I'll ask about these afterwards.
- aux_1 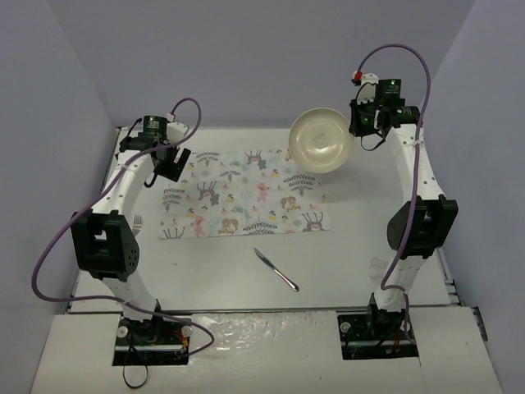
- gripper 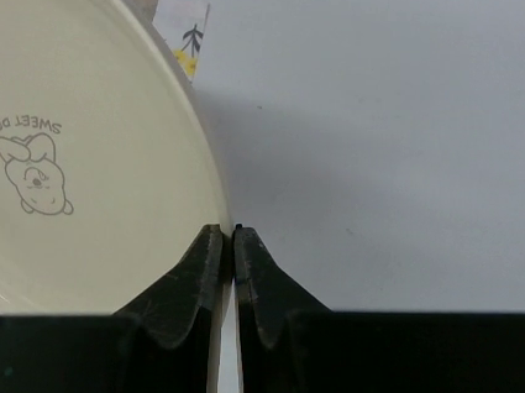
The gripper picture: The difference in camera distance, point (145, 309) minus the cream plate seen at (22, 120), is -4 inches.
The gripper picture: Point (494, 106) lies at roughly 16 inches from the camera.
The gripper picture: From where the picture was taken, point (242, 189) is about 15 inches away.
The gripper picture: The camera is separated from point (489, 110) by 16 inches.
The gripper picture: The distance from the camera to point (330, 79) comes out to 15 inches.
